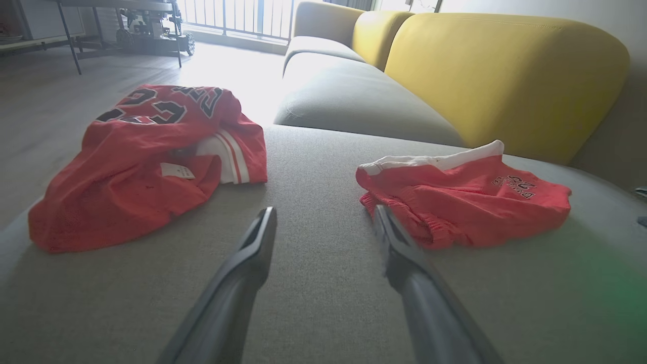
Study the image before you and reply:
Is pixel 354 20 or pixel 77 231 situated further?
pixel 354 20

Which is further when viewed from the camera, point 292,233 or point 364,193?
point 364,193

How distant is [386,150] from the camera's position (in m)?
0.423

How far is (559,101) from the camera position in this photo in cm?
59.6

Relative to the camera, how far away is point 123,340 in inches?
6.09

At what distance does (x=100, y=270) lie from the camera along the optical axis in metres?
0.186

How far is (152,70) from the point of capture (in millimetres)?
1833

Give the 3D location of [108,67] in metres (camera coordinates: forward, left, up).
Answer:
(1.760, 1.577, 0.789)

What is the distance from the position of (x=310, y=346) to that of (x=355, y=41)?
2406 mm

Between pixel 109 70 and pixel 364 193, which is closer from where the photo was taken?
pixel 364 193

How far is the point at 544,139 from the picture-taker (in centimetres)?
65.1

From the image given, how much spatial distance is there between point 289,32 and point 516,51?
3119mm

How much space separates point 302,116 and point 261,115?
857mm

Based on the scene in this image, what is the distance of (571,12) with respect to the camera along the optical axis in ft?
2.418

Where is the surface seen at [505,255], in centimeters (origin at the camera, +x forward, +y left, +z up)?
(26.0, -19.8, -8.7)

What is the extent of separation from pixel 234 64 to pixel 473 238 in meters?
2.541

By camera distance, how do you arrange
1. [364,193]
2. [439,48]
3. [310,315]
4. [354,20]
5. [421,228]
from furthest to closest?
[354,20] > [439,48] > [364,193] > [421,228] > [310,315]

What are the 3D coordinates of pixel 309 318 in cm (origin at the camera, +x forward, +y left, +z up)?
(18.5, 1.0, -10.9)

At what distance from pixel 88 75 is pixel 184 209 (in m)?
2.082

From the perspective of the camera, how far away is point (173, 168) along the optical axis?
272 millimetres

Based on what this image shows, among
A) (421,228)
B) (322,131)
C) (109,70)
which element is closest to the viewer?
(421,228)

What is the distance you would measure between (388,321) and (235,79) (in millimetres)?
2097

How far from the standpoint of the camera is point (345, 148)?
1.332 ft
